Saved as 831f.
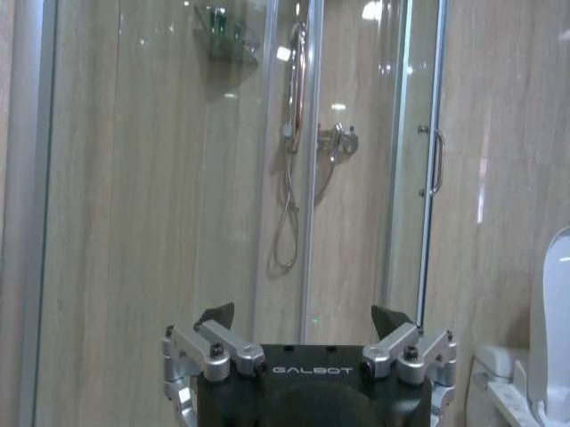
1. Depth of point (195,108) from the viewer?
1114 mm
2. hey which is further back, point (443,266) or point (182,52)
Point (443,266)
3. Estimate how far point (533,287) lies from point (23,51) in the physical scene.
1398 mm
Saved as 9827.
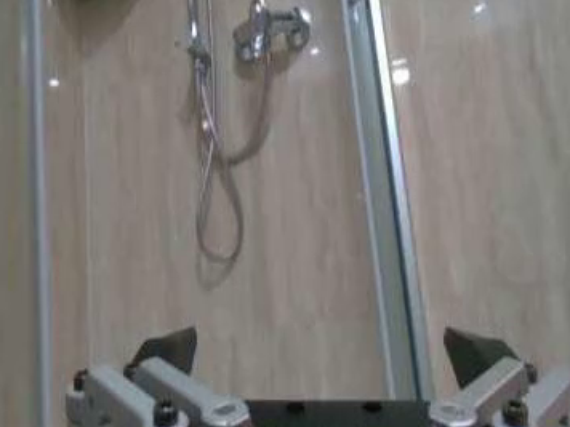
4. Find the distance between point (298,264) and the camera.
1304 mm
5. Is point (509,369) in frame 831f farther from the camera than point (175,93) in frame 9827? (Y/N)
N
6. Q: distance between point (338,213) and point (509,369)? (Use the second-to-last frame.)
767 mm
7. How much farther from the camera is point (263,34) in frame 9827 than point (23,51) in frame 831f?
929 mm
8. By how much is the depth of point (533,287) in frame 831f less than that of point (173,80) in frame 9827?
442 mm
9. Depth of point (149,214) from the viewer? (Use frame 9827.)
1401 mm
